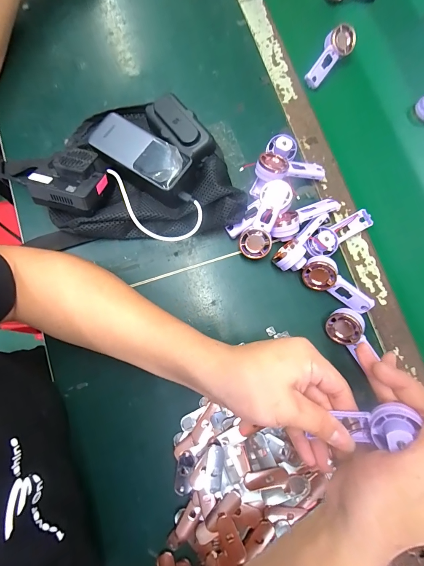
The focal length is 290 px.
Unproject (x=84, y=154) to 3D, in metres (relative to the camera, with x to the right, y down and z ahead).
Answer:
(-0.157, -0.158, 0.345)

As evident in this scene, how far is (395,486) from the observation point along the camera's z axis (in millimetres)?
212

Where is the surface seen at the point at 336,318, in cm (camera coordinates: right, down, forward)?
(15.0, 4.3, 35.1)

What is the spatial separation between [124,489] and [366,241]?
1.395 feet

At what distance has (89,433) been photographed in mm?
346

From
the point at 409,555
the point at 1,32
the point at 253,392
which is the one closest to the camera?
the point at 253,392

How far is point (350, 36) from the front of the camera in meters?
0.417

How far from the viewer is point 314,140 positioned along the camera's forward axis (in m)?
0.412

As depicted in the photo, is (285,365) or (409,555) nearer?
(285,365)

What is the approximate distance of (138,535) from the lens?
0.332 metres

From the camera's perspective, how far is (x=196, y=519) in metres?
0.334

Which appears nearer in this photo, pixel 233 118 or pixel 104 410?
pixel 104 410

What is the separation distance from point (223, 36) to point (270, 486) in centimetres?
61.9

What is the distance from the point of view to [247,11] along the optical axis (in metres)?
0.445

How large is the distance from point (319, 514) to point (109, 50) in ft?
2.047

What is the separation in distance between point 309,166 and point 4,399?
427 millimetres

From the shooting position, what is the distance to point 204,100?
16.42 inches

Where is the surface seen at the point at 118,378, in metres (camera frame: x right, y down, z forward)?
(-0.116, 0.118, 0.359)

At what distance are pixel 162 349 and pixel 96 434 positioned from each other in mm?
173

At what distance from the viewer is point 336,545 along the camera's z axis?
0.230 m

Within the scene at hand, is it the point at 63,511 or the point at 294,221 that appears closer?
the point at 63,511

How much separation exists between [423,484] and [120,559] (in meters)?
0.321

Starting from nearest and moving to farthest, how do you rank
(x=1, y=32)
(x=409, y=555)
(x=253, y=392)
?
(x=253, y=392) → (x=409, y=555) → (x=1, y=32)
